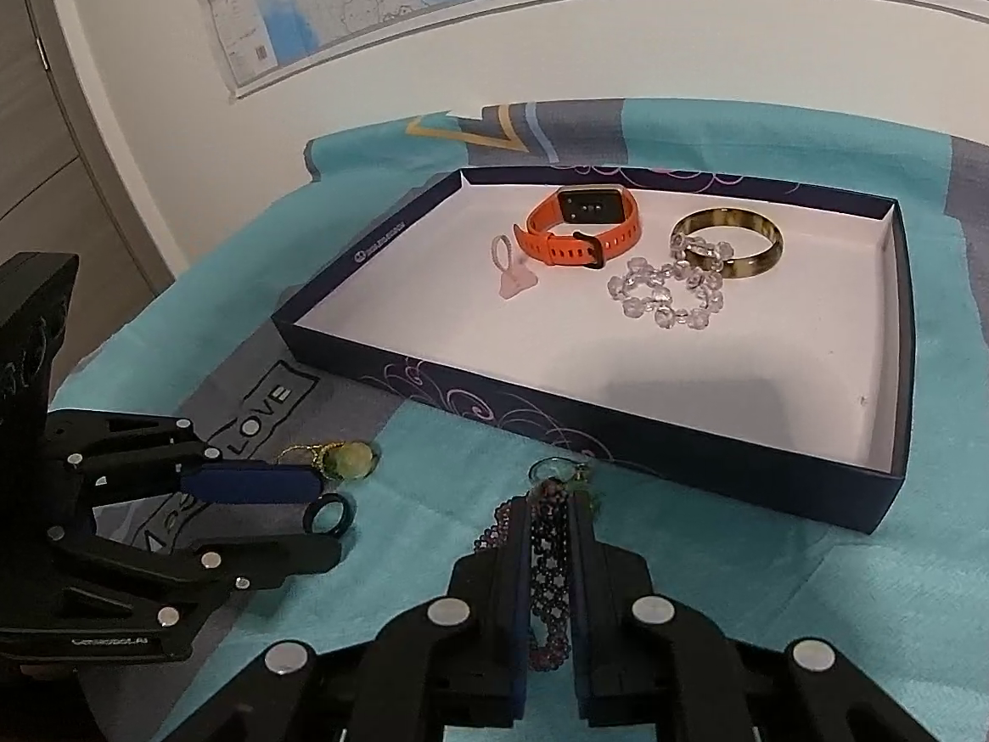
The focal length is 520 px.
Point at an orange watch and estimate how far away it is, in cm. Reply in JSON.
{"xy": [600, 204], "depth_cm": 30.0}
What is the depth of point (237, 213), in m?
0.852
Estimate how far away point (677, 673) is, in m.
0.064
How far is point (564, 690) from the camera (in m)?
0.131
